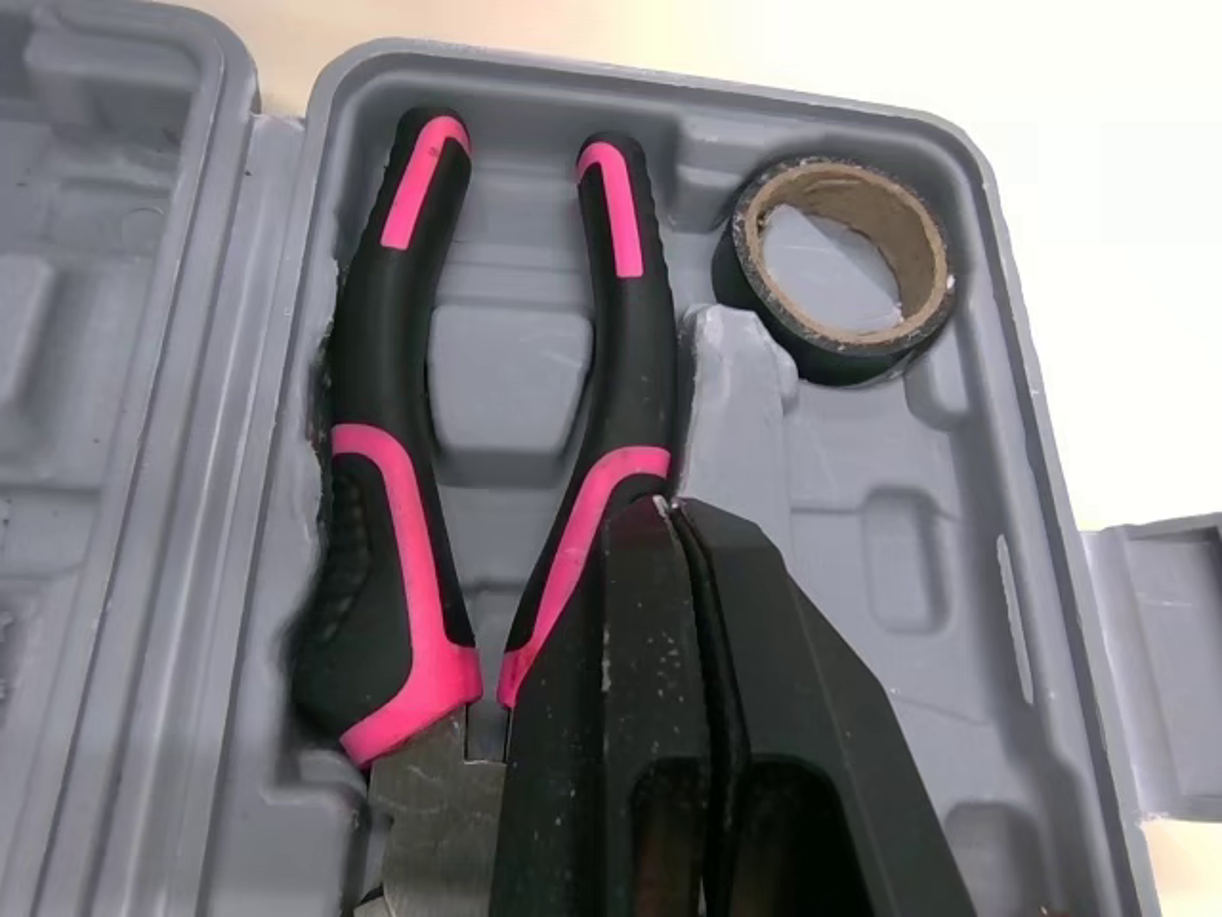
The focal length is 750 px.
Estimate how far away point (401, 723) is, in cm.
8.9
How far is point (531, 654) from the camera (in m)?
0.097
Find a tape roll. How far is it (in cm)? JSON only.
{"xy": [854, 195], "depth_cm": 13.6}
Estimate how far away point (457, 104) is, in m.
0.126
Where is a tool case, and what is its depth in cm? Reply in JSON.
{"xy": [180, 224], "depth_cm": 10.4}
